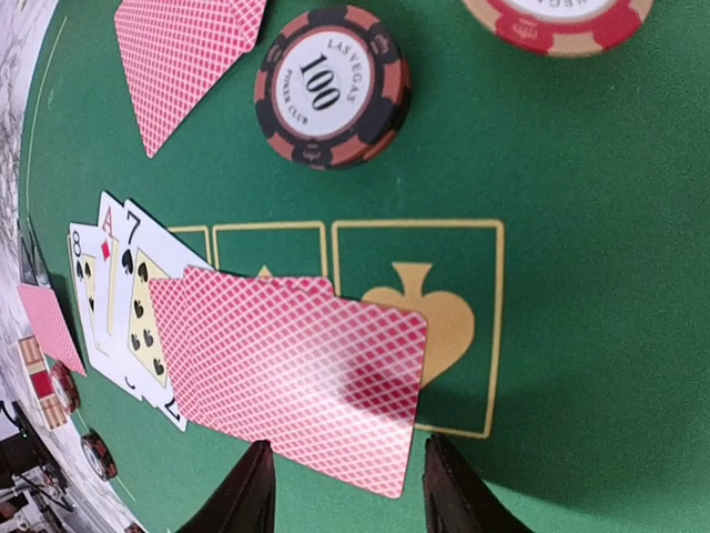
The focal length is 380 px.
the flat card seen at (x=288, y=372) gripper-relative location: 0.019 meters left / 0.007 meters up / 0.027 meters forward
